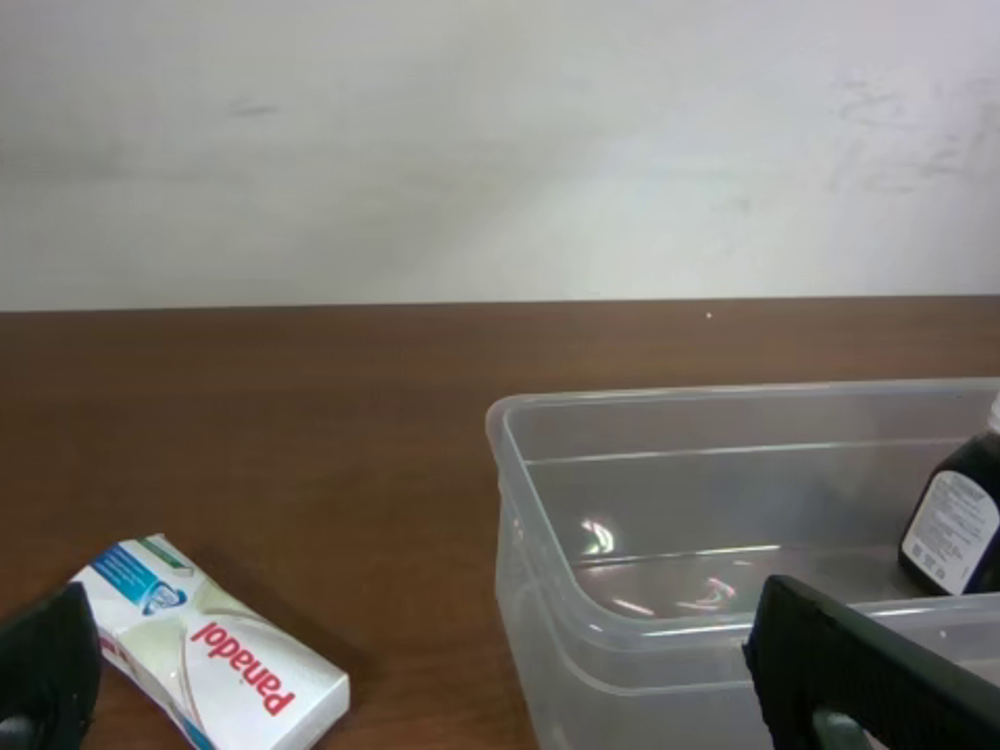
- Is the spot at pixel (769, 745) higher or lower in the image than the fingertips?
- Lower.
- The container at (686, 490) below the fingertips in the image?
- No.
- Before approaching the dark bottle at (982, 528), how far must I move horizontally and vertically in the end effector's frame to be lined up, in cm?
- 24.8 cm to the right; 12.2 cm down.
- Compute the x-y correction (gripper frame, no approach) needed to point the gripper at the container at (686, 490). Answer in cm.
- 12.4 cm to the right; 12.2 cm down.
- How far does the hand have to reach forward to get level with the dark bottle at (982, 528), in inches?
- 6.7 in.
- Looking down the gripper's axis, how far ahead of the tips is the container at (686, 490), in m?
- 0.199 m.
